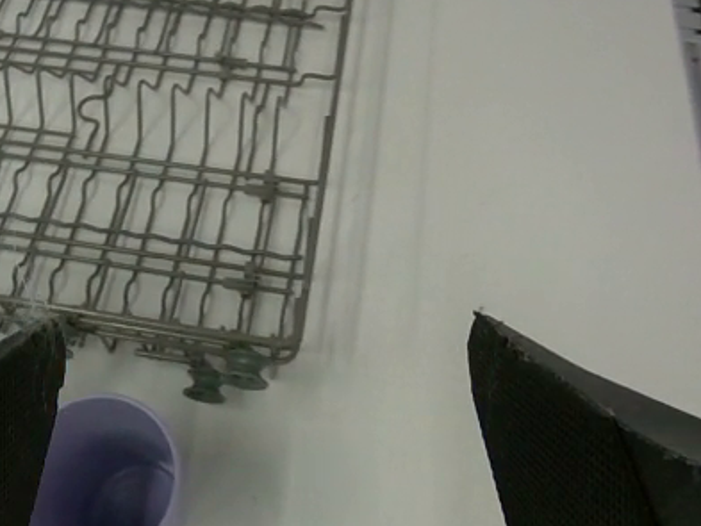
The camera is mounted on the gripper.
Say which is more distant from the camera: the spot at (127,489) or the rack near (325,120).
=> the rack near (325,120)
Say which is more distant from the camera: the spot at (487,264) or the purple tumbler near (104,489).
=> the spot at (487,264)
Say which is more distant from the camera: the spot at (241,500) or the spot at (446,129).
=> the spot at (446,129)
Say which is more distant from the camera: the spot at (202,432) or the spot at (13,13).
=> the spot at (13,13)
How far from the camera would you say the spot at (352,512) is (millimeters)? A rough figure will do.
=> about 463 millimeters
